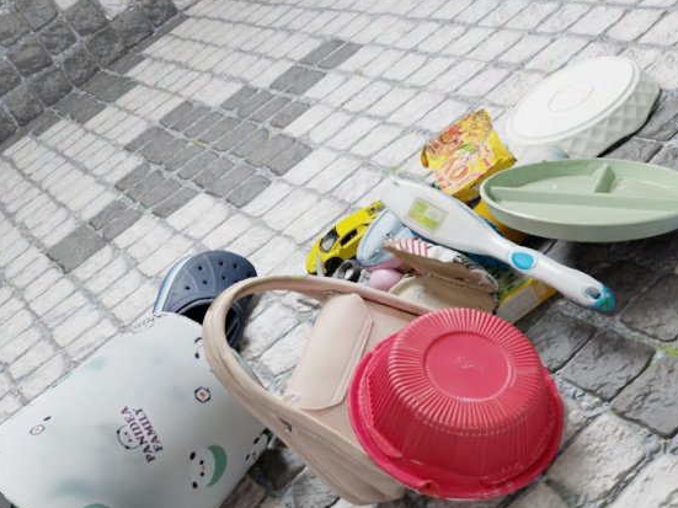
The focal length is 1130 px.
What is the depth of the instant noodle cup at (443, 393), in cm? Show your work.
Edge pixels: (348, 403), (563, 403)
True size parallel to the image plane: about 18.5 cm
Apparent size = 563 - 348 = 215 px
Depth = focal length * true size / apparent size = 1130 * 18.5 / 215 = 97.2 cm
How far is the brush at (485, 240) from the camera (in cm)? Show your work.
Edge pixels: (384, 187), (609, 311)
True size parallel to the image plane: about 25.8 cm
Apparent size = sqrt((609 - 384)^2 + (311 - 187)^2) = 257 px
Depth = focal length * true size / apparent size = 1130 * 25.8 / 257 = 113.4 cm
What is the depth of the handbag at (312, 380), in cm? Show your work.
Edge pixels: (207, 309), (433, 309)
True size parallel to the image plane: about 20.7 cm
Apparent size = 433 - 207 = 226 px
Depth = focal length * true size / apparent size = 1130 * 20.7 / 226 = 103.5 cm
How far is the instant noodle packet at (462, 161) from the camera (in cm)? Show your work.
Edge pixels: (434, 185), (498, 136)
True size parallel to the image plane: about 10.1 cm
Apparent size = sqrt((498 - 434)^2 + (185 - 136)^2) = 81 px
Depth = focal length * true size / apparent size = 1130 * 10.1 / 81 = 140.9 cm
